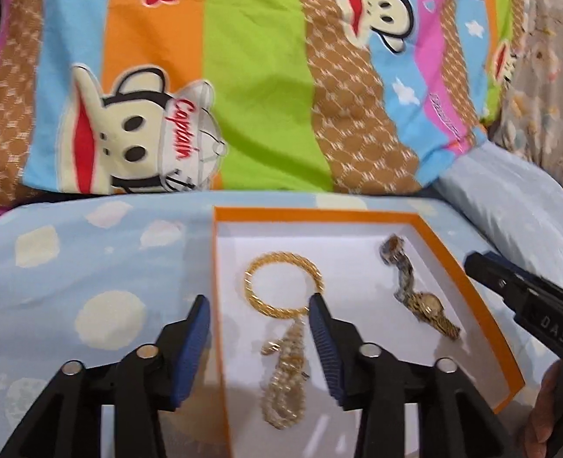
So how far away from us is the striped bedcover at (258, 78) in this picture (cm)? The striped bedcover at (258, 78) sits about 30.4 cm away.
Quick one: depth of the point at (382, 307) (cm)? I'd estimate 19.5 cm.
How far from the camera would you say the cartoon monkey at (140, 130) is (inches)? Somewhere near 10.1 in.
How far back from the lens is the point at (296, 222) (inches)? It's about 9.1 in away.
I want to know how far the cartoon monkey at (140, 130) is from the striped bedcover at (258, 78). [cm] About 16.0 cm.
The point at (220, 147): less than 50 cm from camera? Yes.
